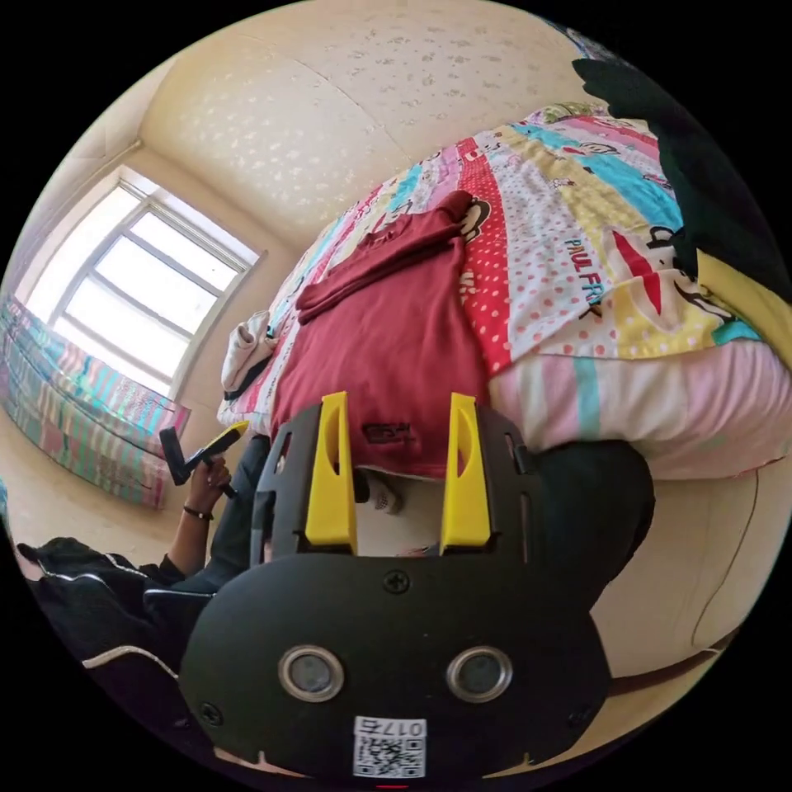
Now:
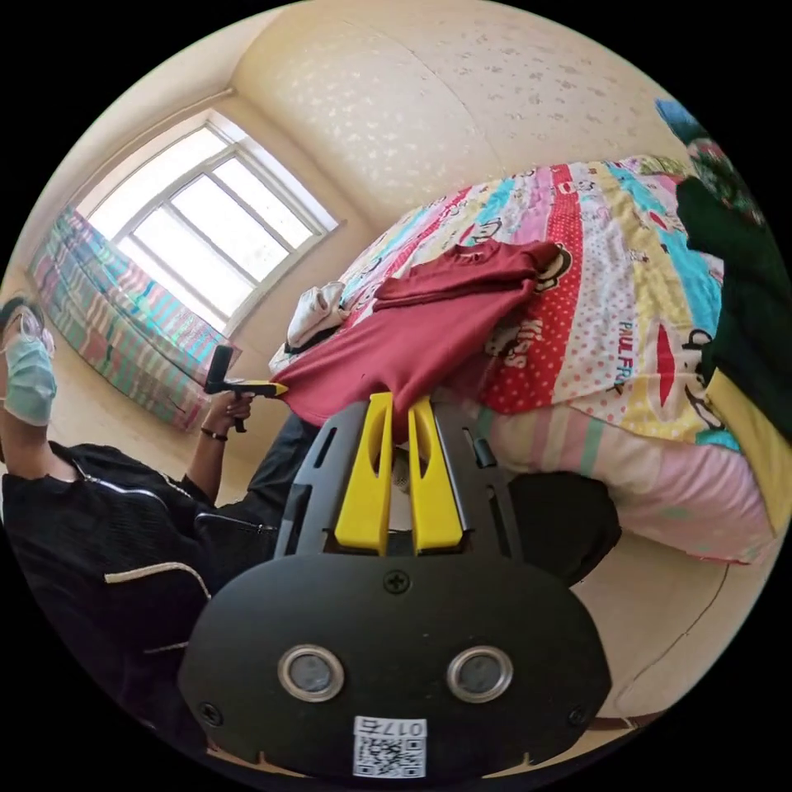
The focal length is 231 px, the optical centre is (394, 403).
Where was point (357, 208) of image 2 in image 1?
[275, 236]
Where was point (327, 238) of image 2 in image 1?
[251, 272]
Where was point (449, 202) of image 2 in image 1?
[362, 205]
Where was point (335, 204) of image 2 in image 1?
[252, 236]
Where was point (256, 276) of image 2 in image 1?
[189, 329]
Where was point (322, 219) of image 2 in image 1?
[243, 254]
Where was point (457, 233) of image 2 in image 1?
[370, 226]
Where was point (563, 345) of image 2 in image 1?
[503, 286]
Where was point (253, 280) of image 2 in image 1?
[187, 334]
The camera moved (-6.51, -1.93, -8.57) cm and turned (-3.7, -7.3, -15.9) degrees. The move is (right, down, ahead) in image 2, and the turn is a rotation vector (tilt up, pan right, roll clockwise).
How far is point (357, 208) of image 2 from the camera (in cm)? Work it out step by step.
In image 1: (275, 236)
Lens distortion: too large to triangulate
Depth ≈ 175.7 cm
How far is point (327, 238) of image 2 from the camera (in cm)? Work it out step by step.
In image 1: (251, 272)
Lens distortion: too large to triangulate
Depth ≈ 168.3 cm
